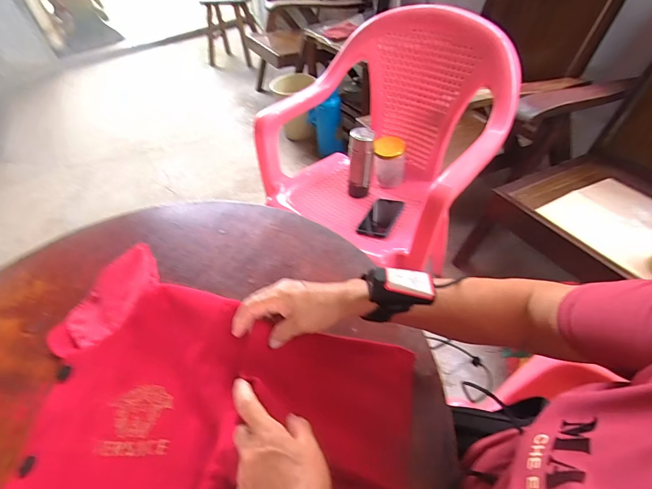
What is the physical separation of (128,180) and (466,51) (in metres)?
1.466

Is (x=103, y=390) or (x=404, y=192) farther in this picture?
(x=404, y=192)

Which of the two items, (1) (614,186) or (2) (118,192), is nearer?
(1) (614,186)

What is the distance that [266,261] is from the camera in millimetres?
597

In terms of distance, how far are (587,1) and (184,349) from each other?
131.0cm

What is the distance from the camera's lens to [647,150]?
39.39 inches

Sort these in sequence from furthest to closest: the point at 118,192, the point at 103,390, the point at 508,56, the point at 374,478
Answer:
the point at 118,192
the point at 508,56
the point at 103,390
the point at 374,478

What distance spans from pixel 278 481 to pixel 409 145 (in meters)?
0.852

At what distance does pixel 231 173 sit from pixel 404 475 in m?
1.457

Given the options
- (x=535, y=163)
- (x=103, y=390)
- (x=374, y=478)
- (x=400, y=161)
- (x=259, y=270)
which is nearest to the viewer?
(x=374, y=478)

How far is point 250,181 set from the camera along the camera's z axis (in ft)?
5.075

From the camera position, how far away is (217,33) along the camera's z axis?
222.9 cm

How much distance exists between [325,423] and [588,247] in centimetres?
79.9

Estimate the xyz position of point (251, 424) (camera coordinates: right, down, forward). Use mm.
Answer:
(-69, 168, 331)

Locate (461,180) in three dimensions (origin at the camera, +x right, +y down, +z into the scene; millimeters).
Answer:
(254, -119, 663)

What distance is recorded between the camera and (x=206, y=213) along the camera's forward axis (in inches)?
27.35

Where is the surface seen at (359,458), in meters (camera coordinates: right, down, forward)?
(0.035, 0.222, 0.367)

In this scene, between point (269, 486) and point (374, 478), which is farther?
point (374, 478)

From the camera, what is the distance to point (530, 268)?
1125mm

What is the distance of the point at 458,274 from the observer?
118.6 cm

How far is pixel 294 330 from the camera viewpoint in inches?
15.97

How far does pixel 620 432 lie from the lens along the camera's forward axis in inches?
8.99

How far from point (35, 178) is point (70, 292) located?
1394mm
